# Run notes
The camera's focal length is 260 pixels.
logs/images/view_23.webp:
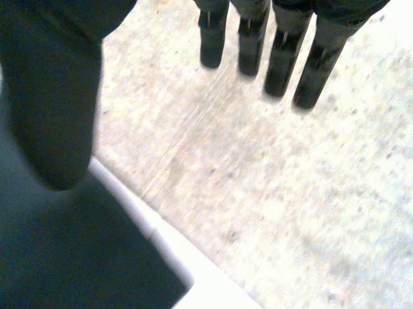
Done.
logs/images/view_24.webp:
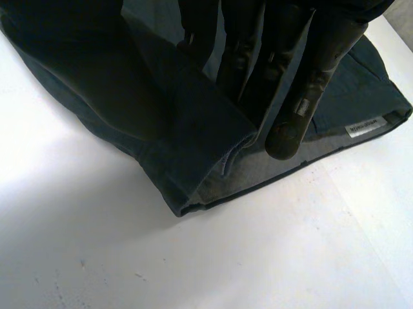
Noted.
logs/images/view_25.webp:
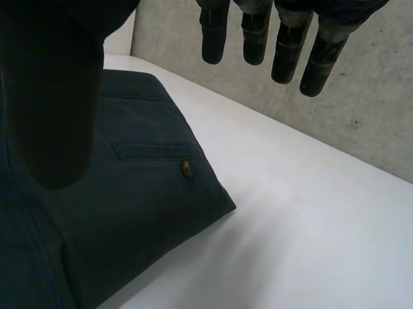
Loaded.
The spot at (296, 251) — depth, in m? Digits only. 0.272
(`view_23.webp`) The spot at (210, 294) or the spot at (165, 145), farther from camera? spot at (165, 145)
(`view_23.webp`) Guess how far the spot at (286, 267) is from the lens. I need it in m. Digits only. 0.478
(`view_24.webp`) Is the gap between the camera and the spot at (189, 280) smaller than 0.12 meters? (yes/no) no
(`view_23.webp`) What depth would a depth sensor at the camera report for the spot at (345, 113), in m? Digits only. 0.472
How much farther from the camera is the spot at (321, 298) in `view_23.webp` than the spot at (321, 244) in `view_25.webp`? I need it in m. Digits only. 0.166
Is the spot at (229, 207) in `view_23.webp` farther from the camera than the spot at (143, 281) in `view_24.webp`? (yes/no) yes
